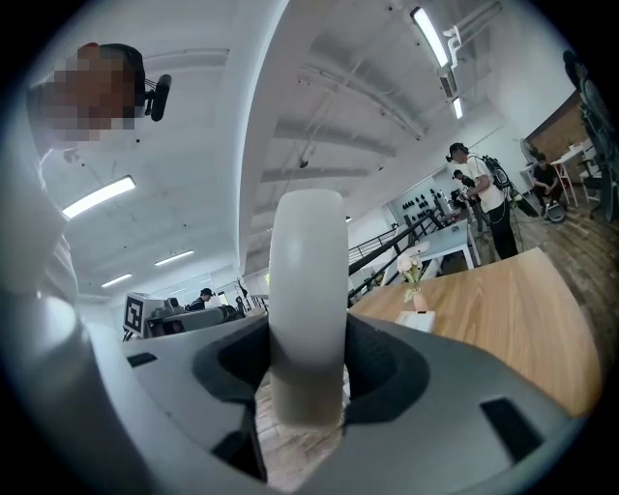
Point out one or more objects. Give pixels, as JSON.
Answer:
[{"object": "handset", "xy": [308, 281]}]

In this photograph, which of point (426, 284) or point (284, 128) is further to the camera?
point (284, 128)

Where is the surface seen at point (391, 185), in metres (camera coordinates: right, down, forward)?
(3.520, -2.532, 5.559)

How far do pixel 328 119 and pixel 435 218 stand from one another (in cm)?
293.0

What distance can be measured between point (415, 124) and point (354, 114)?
7.131 feet

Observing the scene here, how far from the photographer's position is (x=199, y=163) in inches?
84.60

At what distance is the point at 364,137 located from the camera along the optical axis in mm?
3405

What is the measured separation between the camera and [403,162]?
188.02 inches

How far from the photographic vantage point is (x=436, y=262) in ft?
7.03

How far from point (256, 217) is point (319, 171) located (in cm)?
261.4

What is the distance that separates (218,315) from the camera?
0.19 metres

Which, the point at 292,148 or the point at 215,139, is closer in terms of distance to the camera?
the point at 215,139

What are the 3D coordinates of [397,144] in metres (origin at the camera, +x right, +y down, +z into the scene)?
(3.168, -3.561, 4.149)

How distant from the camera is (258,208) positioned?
4.65 metres

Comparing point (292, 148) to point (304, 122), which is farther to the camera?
point (292, 148)

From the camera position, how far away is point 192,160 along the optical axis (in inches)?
79.15

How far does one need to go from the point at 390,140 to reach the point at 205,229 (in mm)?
6789

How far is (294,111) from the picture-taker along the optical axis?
2041 millimetres
